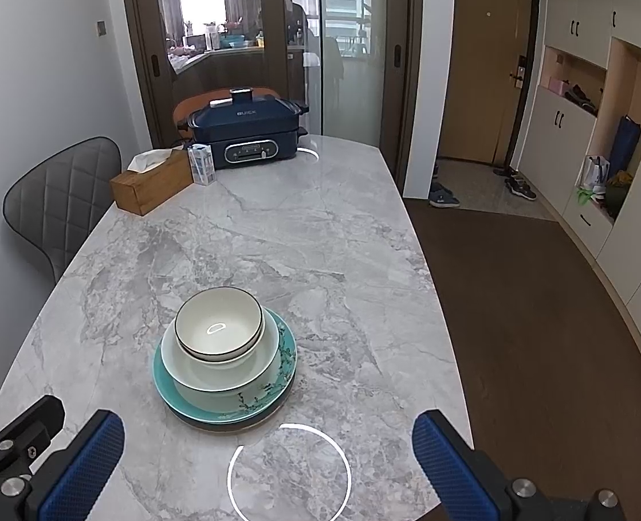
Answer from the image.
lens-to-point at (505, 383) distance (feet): 4.4
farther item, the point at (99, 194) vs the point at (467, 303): point at (467, 303)
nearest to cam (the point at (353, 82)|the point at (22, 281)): point at (22, 281)
